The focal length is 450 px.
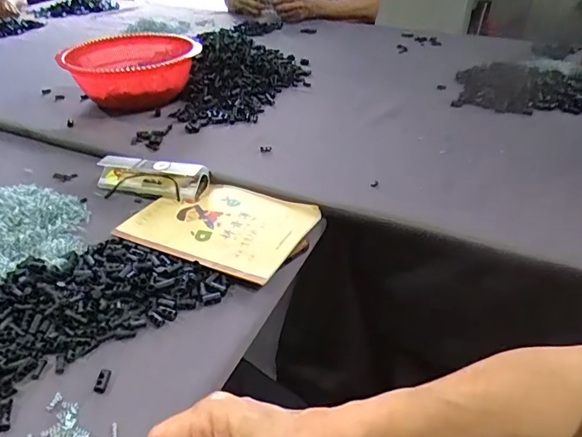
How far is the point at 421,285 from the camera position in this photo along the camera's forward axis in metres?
0.564

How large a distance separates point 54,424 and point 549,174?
93.6 cm

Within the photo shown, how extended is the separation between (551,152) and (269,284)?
0.688 metres

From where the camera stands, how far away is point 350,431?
26.9cm

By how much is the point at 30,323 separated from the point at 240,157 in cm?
37.7

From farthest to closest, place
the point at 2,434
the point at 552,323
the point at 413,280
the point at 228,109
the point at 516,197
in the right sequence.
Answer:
the point at 516,197, the point at 228,109, the point at 413,280, the point at 552,323, the point at 2,434

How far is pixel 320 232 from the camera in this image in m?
0.555

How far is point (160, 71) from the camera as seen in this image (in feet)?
2.581

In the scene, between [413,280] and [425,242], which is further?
[413,280]

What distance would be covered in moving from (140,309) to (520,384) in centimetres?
33.3

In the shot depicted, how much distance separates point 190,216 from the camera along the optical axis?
1.805 feet

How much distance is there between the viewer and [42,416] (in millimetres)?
353

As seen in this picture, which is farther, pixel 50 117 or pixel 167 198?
pixel 50 117

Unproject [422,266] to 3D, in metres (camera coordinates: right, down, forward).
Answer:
(0.158, 0.057, 0.534)

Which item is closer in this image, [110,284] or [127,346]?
[127,346]

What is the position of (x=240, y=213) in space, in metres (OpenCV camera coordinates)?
(-0.062, -0.006, 0.551)

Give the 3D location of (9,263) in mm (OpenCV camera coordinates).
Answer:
(-306, 49, 485)

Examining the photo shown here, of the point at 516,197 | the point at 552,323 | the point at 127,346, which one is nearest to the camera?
the point at 127,346

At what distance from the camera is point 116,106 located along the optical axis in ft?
2.624

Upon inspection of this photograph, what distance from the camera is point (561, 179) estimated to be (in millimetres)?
923

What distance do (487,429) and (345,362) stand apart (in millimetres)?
500

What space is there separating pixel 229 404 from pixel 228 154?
1.613 ft

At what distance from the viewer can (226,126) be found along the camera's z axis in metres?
0.754
